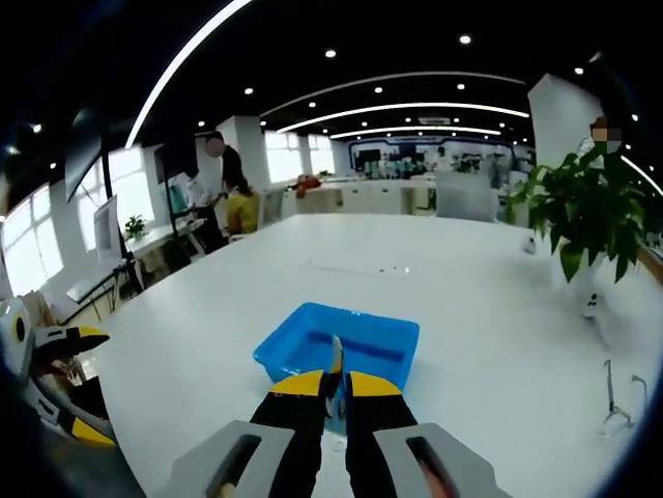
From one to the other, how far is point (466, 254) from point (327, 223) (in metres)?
0.608

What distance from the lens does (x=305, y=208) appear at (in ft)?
10.043

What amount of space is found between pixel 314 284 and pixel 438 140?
18.244ft

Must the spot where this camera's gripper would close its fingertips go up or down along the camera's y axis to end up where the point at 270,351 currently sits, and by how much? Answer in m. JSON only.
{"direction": "down", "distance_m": 0.046}

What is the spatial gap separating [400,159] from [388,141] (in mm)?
564

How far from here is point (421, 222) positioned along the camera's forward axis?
840 mm

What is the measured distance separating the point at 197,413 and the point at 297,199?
118.24 inches

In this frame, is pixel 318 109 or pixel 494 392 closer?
pixel 494 392

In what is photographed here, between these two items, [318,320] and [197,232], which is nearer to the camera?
[318,320]

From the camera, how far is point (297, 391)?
76 millimetres

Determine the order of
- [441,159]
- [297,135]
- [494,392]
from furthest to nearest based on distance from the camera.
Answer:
[297,135], [441,159], [494,392]

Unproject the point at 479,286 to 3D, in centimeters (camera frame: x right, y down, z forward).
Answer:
(29.8, 4.7, 37.9)

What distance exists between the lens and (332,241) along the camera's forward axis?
0.721 meters

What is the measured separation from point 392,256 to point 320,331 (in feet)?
1.059

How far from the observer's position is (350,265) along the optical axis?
1.779 feet

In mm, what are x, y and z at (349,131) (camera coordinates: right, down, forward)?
(400, -3560, 5071)

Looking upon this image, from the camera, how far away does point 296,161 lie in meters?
5.268

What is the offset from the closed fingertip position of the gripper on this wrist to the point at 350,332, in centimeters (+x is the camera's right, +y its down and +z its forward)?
(1.8, 3.2, 16.5)

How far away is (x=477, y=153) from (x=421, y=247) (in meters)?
5.429

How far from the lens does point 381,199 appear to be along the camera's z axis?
2.515m

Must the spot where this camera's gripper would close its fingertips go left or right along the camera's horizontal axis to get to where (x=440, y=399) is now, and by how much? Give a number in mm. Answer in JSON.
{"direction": "right", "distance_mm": 116}

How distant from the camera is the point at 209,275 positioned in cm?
58.2

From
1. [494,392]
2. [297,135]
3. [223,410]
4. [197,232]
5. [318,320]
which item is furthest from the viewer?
[297,135]

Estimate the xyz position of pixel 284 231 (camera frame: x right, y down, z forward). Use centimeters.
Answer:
(-21.5, -13.9, 91.2)

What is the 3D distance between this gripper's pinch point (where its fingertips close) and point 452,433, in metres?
0.162

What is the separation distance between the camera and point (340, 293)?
1.403 ft

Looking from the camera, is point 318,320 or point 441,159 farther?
point 441,159
